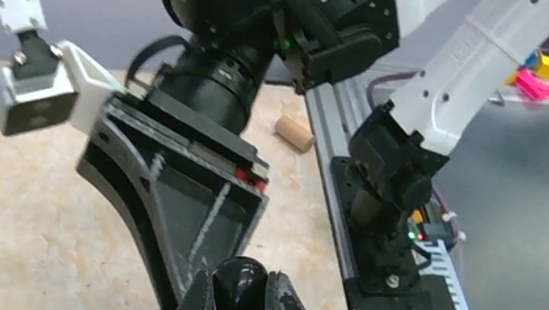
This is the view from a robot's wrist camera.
Question: i need the depth for the spot at pixel 416,192
A rough figure will do.
Answer: around 55 cm

Question: In this image, which is closer: the spot at pixel 25,196 or the spot at pixel 115,21?
Answer: the spot at pixel 25,196

Question: the depth at the spot at pixel 321,144? A rough figure will do.
Answer: around 75 cm

Question: Which has more distance from the camera: the spot at pixel 30,124 or the spot at pixel 456,75?
Answer: the spot at pixel 456,75

Question: Is the spot at pixel 522,25 at less than 76 cm from the camera? Answer yes or no.
Answer: yes

Question: Estimate the distance that separates the spot at pixel 522,25 and the spot at pixel 115,21. A rough figure will do.
Answer: around 52 cm

Question: In three-dimensional space, how far apart are the spot at pixel 321,144 and the spot at pixel 25,196? A rough figure will do.
Answer: around 37 cm

